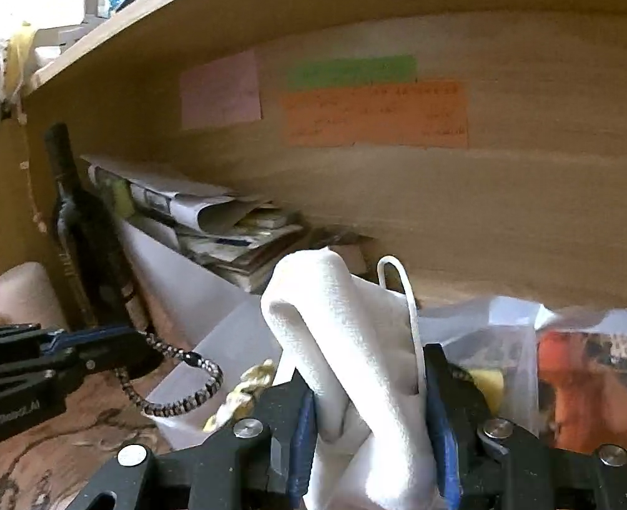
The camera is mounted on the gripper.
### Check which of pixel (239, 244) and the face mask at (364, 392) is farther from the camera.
Pixel (239, 244) is farther.

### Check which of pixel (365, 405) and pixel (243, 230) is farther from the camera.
Pixel (243, 230) is farther.

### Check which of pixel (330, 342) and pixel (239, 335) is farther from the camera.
Pixel (239, 335) is farther.

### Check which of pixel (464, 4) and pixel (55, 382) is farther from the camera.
Pixel (464, 4) is farther.

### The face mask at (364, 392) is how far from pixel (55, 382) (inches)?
approx 5.2 inches

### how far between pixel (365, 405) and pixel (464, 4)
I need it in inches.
Somewhere around 12.1 inches.

